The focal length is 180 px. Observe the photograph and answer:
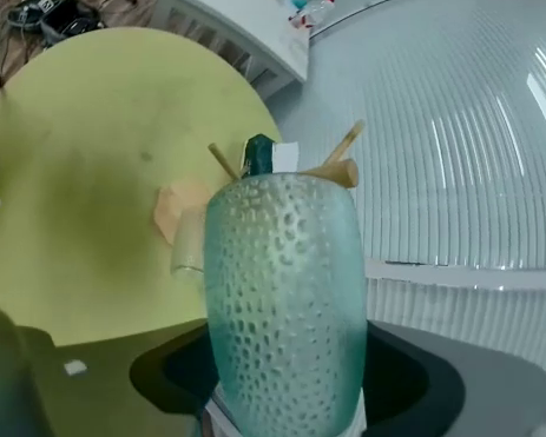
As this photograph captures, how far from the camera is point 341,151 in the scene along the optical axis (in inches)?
5.72

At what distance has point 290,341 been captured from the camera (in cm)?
5.8

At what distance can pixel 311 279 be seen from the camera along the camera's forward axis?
2.43 inches

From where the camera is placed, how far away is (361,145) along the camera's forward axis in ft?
1.536

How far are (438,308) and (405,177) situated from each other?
316 mm

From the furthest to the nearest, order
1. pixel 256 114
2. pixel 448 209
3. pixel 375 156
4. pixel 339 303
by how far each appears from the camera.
1. pixel 256 114
2. pixel 375 156
3. pixel 448 209
4. pixel 339 303

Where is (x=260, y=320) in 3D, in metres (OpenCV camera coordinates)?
(-0.006, 0.039, 0.062)

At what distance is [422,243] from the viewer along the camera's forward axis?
12.28 inches

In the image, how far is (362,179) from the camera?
0.453 meters

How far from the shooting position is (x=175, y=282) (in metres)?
0.329

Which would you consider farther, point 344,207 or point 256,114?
point 256,114

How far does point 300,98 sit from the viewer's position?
696mm

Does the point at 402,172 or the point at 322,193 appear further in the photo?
the point at 402,172

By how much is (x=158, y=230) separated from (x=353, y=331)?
14.22 inches

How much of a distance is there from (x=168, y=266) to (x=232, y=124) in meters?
0.373

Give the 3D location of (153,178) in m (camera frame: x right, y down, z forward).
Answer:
(-0.230, -0.079, 0.315)

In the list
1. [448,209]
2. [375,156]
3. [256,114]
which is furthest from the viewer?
[256,114]

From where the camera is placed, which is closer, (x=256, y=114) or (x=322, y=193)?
(x=322, y=193)

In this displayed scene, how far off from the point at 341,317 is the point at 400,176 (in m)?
0.453

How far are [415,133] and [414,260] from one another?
0.325m

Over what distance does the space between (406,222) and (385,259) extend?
0.344 ft

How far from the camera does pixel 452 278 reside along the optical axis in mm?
229

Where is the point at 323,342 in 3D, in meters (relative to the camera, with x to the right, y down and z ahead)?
(0.019, 0.048, 0.057)
